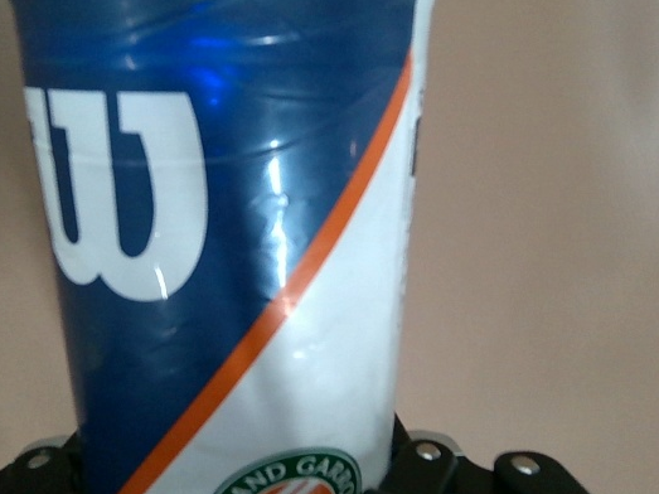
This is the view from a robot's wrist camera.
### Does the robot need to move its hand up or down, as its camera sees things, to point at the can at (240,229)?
Needs to go up.

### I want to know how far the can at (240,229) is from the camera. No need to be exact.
Maybe 3 in.

